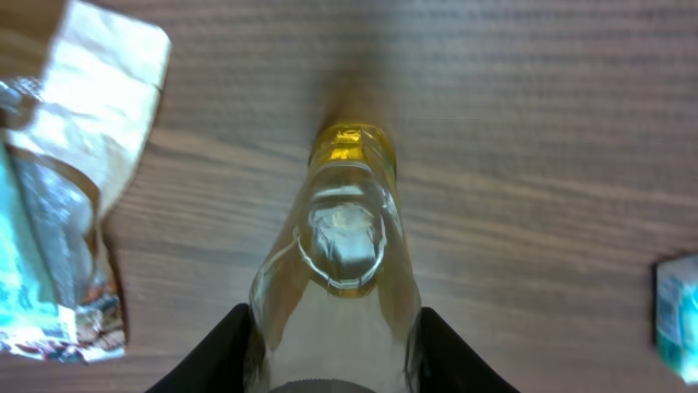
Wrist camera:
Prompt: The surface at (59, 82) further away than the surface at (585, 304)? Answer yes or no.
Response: no

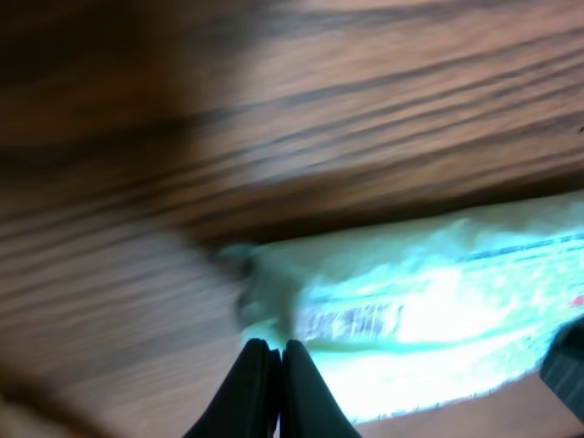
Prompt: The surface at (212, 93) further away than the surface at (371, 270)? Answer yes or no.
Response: no

